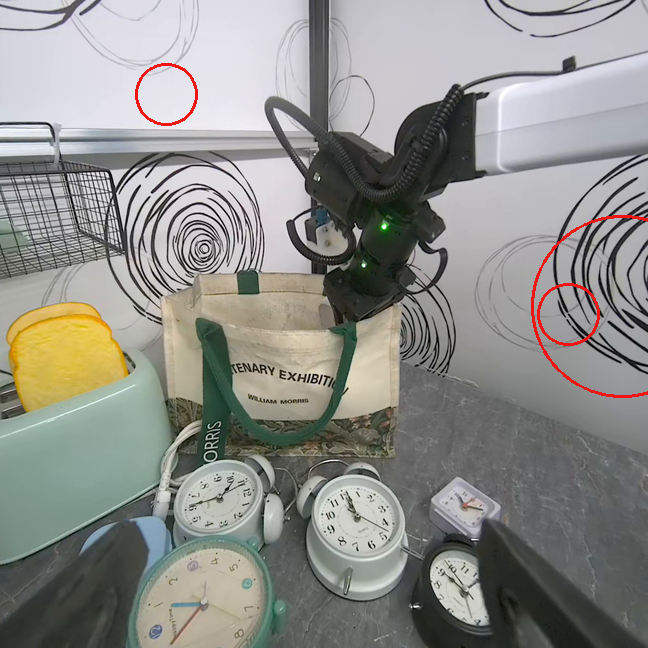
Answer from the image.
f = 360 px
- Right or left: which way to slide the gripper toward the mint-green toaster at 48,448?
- left
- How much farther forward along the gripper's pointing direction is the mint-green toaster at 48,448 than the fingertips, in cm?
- 22.9 centimetres
